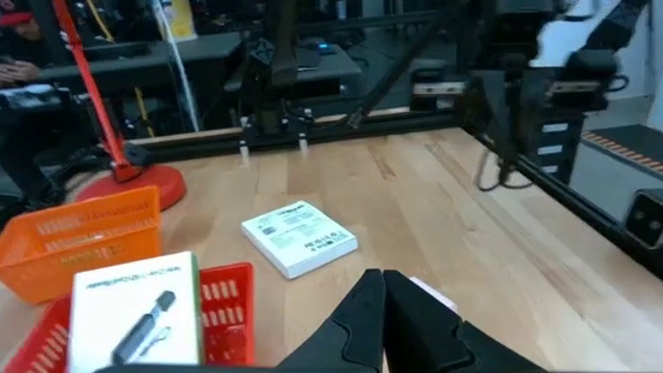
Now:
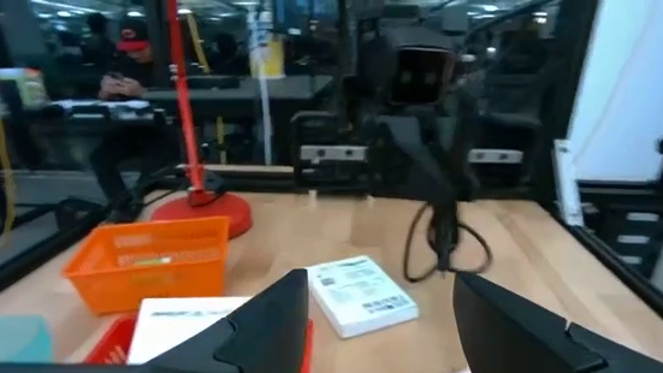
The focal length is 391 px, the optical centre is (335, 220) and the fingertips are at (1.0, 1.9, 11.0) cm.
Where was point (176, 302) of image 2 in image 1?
[111, 270]
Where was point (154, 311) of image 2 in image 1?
[89, 282]
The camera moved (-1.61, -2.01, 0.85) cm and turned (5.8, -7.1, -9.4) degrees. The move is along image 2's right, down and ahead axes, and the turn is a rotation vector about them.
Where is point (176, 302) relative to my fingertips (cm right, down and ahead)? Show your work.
In image 1: (111, 270)
Lens distortion: small
Without the rotation = (111, 270) rotated by (-5.8, 7.1, 9.4) degrees = (161, 274)
Parallax in y = 274 − 302 = -28 px
Pixels from centre = 274 − 220 = 54 px
Depth = (focal length × move down − pixels from centre × move ahead) ÷ parallax = (391 × (-2.01) − 54 × 0.85) ÷ (-28) = (-785.91 − 45.9) ÷ (-28) = -831.81 ÷ (-28) = 29.7 cm
Right of the camera = (x − centre x) × depth ÷ focal length = (176 − 335) × 29.7 ÷ 391 = -12.1 cm
Down from the camera = (y − centre y) × depth ÷ focal length = (302 − 220) × 29.7 ÷ 391 = 6.2 cm
Offset = (right, down, depth) − fingertips = (-12.1, 6.2, 29.7) − (1.0, 1.9, 11.0) = (-13.1, 4.3, 18.7) cm
Would closing now pinch that exact spot? no
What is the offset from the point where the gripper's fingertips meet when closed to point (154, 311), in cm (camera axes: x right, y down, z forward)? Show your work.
In image 1: (89, 282)
Lens distortion: small
Without the rotation = (89, 282) rotated by (-5.8, 7.1, 9.4) degrees = (139, 282)
Parallax in y = 282 − 311 = -29 px
Pixels from centre = 282 − 220 = 62 px
Depth = (focal length × move down − pixels from centre × move ahead) ÷ parallax = (391 × (-2.01) − 62 × 0.85) ÷ (-29) = (-785.91 − 52.7) ÷ (-29) = -838.61 ÷ (-29) = 28.9 cm
Right of the camera = (x − centre x) × depth ÷ focal length = (154 − 335) × 28.9 ÷ 391 = -13.4 cm
Down from the camera = (y − centre y) × depth ÷ focal length = (311 − 220) × 28.9 ÷ 391 = 6.7 cm
Offset = (right, down, depth) − fingertips = (-13.4, 6.7, 28.9) − (1.0, 1.9, 11.0) = (-14.4, 4.8, 17.9) cm
Would closing now pinch that exact spot? no
